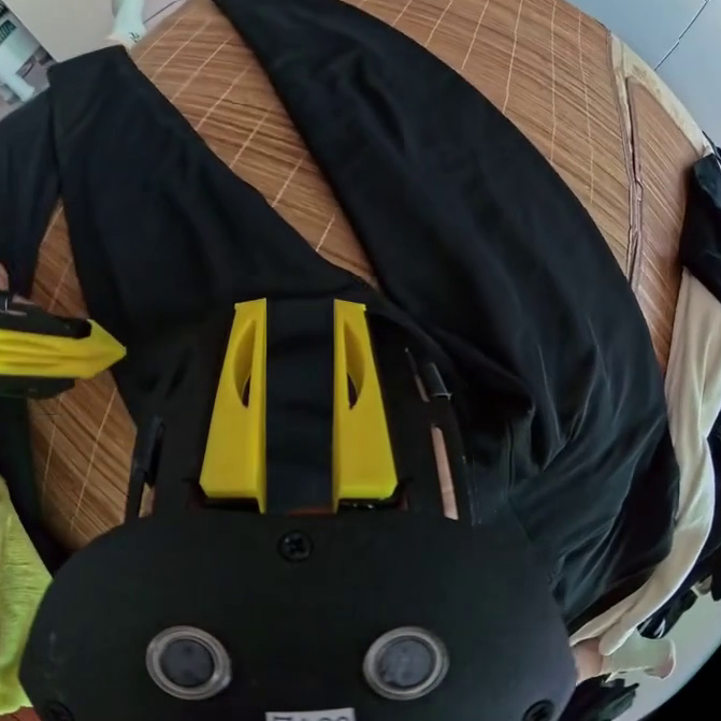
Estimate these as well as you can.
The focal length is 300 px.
The picture puts point (435, 350) at a depth of 21.9 cm.
Measured in 3D, the distance from point (347, 96) to point (318, 380) is 25.7 cm.
The camera is separated from point (525, 481) by 23.8 cm.
